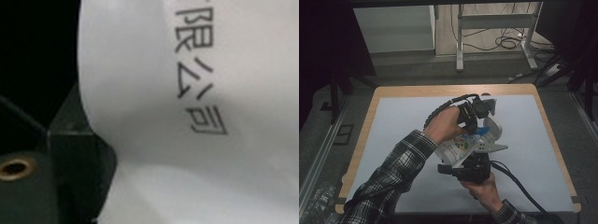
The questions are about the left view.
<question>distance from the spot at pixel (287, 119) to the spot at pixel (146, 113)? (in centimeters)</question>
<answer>I'd say 2.4 centimeters.</answer>
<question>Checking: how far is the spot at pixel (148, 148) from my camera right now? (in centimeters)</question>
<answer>Estimated at 8.2 centimeters.</answer>
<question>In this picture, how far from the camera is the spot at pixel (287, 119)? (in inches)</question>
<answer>Approximately 2.5 inches.</answer>
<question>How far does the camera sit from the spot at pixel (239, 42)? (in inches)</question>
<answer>It's roughly 2.5 inches from the lens.</answer>
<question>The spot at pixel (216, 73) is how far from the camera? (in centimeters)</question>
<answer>6.7 centimeters or so.</answer>
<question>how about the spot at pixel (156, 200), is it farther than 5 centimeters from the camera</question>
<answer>Yes</answer>
